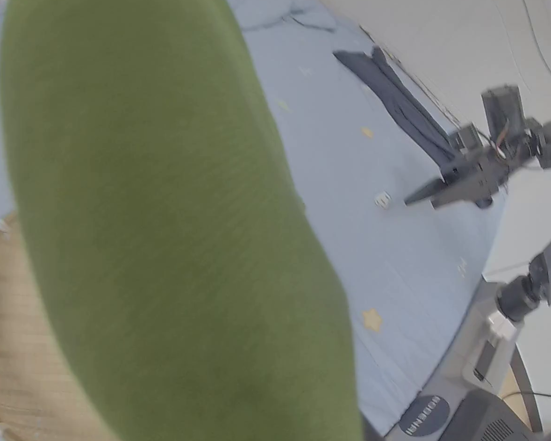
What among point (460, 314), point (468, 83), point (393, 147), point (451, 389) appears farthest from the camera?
point (468, 83)

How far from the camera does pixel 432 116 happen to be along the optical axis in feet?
2.637

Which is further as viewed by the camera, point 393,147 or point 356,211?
point 393,147

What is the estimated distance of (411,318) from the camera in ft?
1.213

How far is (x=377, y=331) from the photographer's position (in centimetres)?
33.9

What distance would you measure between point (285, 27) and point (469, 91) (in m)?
0.814

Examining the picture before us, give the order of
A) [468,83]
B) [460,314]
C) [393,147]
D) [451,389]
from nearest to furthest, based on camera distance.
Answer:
[451,389] → [460,314] → [393,147] → [468,83]

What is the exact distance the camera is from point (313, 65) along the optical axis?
0.626 m

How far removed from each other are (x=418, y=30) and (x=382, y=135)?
2.538ft

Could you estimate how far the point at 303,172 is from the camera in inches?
16.65

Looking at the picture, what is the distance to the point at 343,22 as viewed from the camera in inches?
37.73

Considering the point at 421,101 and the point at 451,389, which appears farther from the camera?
the point at 421,101

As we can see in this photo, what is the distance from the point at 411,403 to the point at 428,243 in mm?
308

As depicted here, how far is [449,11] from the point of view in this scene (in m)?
0.660

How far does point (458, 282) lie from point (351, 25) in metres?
1.240

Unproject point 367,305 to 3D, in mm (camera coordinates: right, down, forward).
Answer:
(141, 132, 352)

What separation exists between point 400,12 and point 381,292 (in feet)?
4.088

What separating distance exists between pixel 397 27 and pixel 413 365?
1318 mm

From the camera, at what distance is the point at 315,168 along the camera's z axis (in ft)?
1.440

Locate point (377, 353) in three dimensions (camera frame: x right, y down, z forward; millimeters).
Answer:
(152, 198, 322)

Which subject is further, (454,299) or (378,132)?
(378,132)

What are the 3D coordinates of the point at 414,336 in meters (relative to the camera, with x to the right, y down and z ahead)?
(0.233, 0.196, 0.355)

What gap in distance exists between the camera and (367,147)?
0.528 meters
